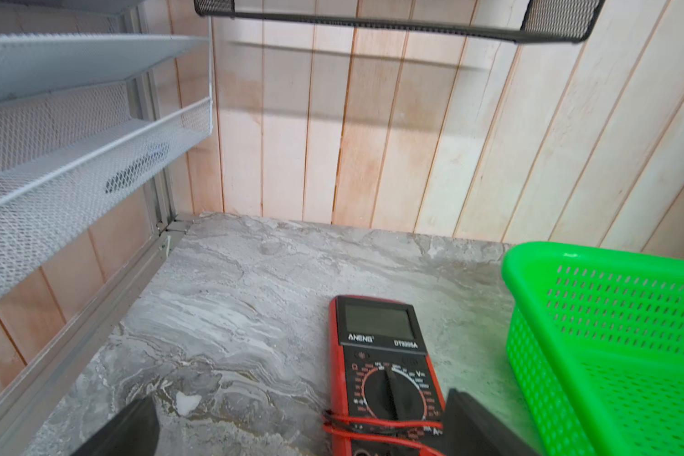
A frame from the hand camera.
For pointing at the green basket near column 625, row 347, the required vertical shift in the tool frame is down.
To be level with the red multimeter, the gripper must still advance 10 centimeters.
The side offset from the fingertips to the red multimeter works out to 6 centimeters right.
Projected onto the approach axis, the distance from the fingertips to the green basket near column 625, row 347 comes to 15 centimeters.
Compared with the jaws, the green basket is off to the right.
